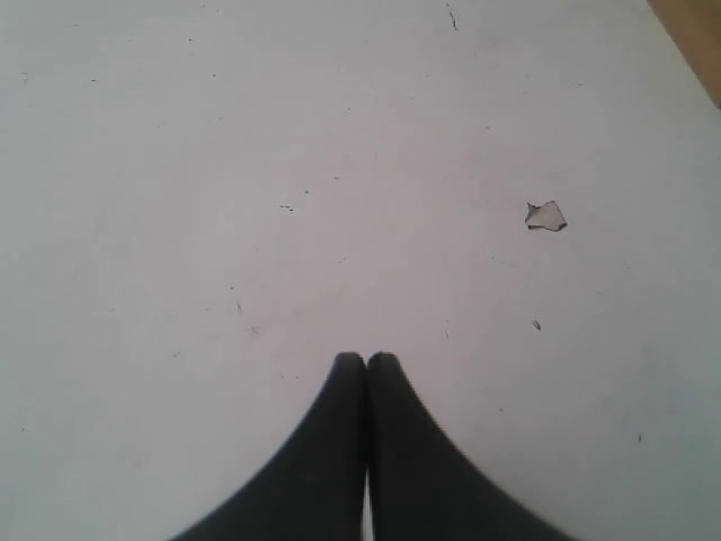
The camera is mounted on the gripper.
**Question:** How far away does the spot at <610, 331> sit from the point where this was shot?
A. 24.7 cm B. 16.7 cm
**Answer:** A

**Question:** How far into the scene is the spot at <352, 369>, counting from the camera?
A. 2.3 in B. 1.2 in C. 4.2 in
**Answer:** C

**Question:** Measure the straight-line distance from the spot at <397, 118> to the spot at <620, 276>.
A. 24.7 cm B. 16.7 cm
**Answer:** B

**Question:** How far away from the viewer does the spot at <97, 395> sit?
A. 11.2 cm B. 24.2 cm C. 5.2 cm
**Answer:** B

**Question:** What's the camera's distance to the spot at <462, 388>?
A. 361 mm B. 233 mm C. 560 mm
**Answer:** B

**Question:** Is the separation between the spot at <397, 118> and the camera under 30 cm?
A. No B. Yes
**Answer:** A

